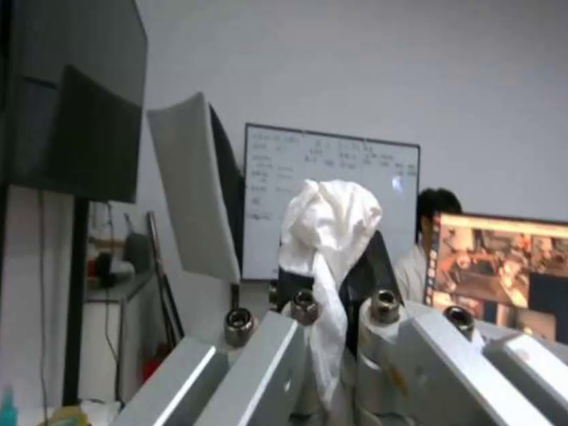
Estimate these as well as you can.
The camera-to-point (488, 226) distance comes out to 1.15 m.
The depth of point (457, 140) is 3.26 m.
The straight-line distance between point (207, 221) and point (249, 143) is 1.31 m.
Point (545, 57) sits 3.38 m from the camera.
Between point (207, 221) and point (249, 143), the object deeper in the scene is point (249, 143).
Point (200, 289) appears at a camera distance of 3.05 m.
